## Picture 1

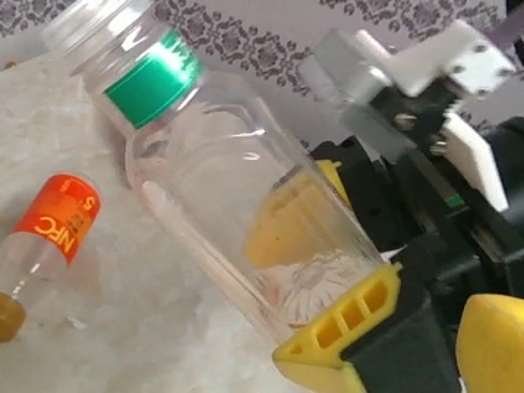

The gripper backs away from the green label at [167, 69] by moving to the right.
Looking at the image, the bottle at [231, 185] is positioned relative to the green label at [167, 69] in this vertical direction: down.
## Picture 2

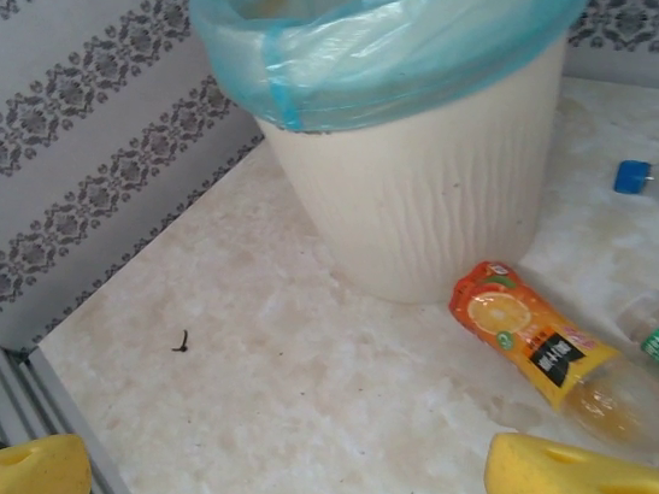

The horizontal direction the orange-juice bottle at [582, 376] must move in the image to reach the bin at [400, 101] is left.
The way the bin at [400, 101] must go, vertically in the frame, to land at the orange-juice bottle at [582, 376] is down.
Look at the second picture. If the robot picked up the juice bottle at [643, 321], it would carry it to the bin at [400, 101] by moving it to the left in the frame.
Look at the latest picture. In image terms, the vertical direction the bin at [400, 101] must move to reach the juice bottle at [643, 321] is down.
